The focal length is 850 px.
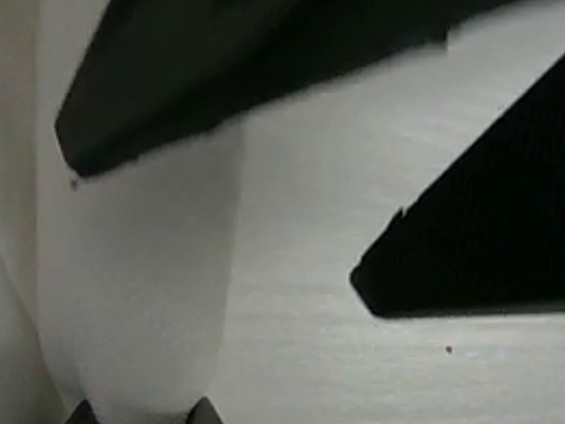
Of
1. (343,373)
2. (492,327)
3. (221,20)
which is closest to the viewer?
(221,20)

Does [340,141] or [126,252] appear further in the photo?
[340,141]

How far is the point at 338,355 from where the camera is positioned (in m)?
0.187

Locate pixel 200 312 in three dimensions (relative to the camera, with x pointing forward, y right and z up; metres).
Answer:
(0.149, -0.015, -0.018)

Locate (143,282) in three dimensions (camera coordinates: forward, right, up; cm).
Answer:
(14.2, -2.3, -1.2)

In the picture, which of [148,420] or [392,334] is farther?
[392,334]

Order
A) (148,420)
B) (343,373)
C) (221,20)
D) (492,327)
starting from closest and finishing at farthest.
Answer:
(221,20)
(148,420)
(343,373)
(492,327)

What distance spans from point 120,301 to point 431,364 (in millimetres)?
92

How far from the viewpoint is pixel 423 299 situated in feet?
0.466

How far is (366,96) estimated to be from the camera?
8.20 inches

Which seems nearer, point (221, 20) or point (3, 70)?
point (221, 20)

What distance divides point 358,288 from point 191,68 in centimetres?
6.9

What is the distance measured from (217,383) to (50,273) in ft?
0.147

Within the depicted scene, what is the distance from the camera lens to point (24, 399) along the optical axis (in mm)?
142

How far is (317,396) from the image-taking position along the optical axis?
182 mm

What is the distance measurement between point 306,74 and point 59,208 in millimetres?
67

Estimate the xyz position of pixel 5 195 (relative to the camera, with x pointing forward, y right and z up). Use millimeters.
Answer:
(147, -49, 3)

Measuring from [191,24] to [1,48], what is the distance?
69 millimetres

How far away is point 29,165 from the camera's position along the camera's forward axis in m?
0.151

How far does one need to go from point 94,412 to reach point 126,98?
53 millimetres

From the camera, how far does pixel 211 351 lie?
0.149 metres

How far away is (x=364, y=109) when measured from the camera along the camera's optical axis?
207 millimetres

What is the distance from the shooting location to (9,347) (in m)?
0.142
